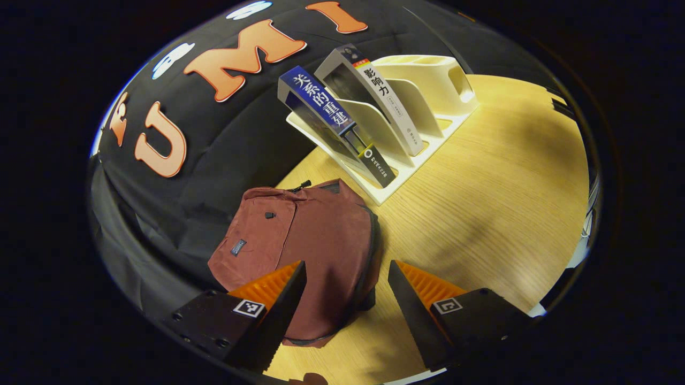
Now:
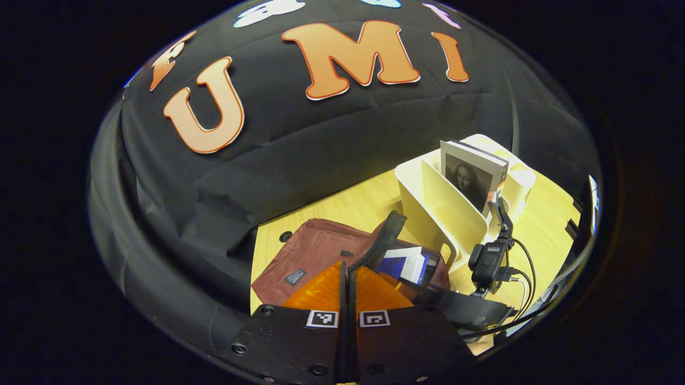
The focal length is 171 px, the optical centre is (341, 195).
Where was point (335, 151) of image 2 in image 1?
[263, 131]
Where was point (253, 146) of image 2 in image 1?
[199, 154]
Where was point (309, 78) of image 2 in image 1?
[213, 89]
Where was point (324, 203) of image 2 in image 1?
[283, 181]
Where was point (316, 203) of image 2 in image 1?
[279, 184]
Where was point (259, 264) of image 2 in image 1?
hidden
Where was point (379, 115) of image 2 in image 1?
hidden
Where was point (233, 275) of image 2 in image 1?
hidden
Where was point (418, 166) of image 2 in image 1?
hidden
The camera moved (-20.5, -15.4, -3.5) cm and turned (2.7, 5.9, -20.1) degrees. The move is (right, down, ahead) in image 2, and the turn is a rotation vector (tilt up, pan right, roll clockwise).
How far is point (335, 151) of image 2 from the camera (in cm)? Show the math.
Match in image 1: (263, 131)
Lens distortion: too large to triangulate
Depth by eye ≈ 53.5 cm
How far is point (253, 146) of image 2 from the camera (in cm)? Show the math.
Match in image 1: (199, 154)
Lens distortion: too large to triangulate
Depth by eye ≈ 43.5 cm
